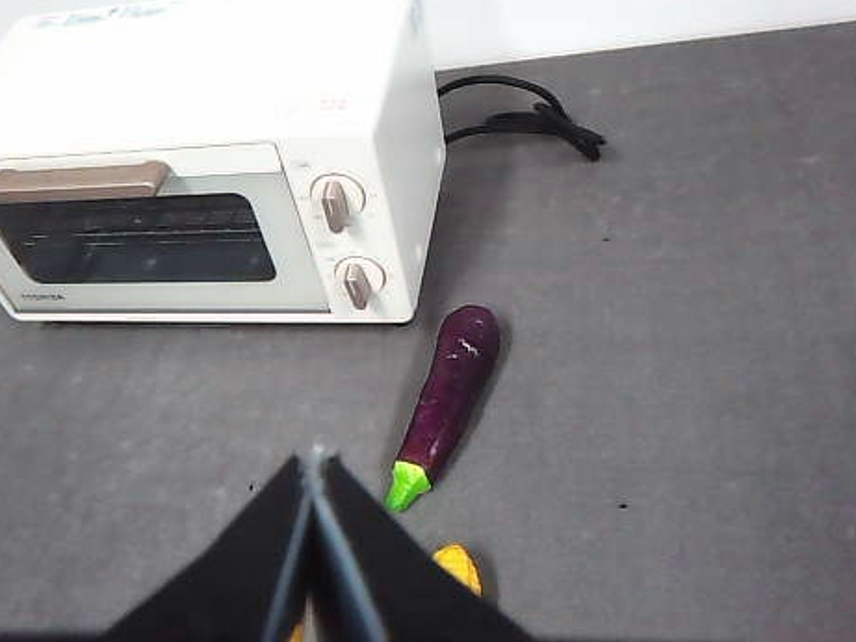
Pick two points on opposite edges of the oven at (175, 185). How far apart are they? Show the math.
Physical size: about 26.4 cm
Endpoints: (154, 2), (192, 321)
Size in the image = sqrt((192 - 154)^2 + (321 - 2)^2) = 321 px
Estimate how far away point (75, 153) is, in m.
0.569
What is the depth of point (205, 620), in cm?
8.1
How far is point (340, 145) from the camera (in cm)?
52.1
